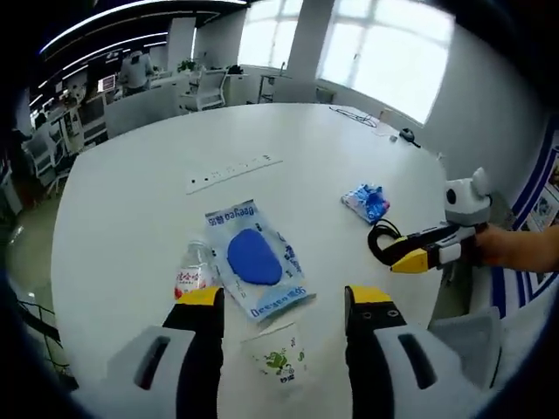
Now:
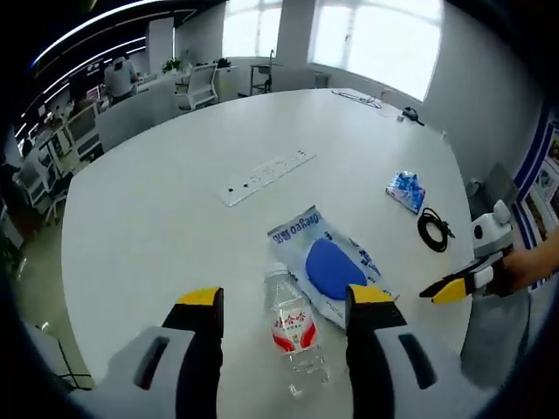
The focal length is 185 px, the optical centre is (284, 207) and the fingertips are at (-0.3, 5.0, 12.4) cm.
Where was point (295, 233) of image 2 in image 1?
[228, 219]
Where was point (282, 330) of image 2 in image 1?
[179, 282]
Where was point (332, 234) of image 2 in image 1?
[263, 226]
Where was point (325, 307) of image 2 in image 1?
[232, 284]
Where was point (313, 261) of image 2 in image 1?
[235, 244]
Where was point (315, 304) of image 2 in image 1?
[223, 278]
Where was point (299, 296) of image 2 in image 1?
[203, 263]
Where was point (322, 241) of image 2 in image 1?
[250, 230]
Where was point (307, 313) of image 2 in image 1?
[202, 276]
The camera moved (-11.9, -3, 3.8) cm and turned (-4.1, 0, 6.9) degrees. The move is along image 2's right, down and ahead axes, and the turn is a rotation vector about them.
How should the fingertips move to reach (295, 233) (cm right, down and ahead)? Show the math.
In image 1: (228, 219)
Lens distortion: small
With the camera's turn undone = (228, 219) rotated by (4.1, 0, -6.9) degrees = (229, 212)
Parallax in x = 229 − 295 = -66 px
Pixels from centre = 229 − 284 = -55 px
Depth = (focal length × move right − pixels from centre × move ahead) / parallax = (185 × (-11.9) − (-55) × 3.8) / (-66) = (-2201.5 − (-209)) / (-66) = -1992.5 / (-66) = 30.2 cm
Right of the camera = (x − centre x) × depth / focal length = (295 − 284) × 30.2 / 185 = 1.8 cm
Down from the camera = (y − centre y) × depth / focal length = (233 − 207) × 30.2 / 185 = 4.2 cm
From the fingertips = (right, down, depth) − fingertips = (1.8, 4.2, 30.2) − (-0.3, 5.0, 12.4) = (2.1, -0.8, 17.8) cm
Between the fingers? no
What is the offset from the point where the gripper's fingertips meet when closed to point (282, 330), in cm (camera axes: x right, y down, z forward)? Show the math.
In image 1: (179, 282)
Lens distortion: too large to triangulate
Depth ≈ 16.0 cm
Right of the camera ≈ -0.2 cm
Down from the camera ≈ 12.7 cm
From the fingertips = (right, down, depth) − fingertips = (-0.2, 12.7, 16.0) − (-0.3, 5.0, 12.4) = (0.1, 7.7, 3.6) cm
Between the fingers? no
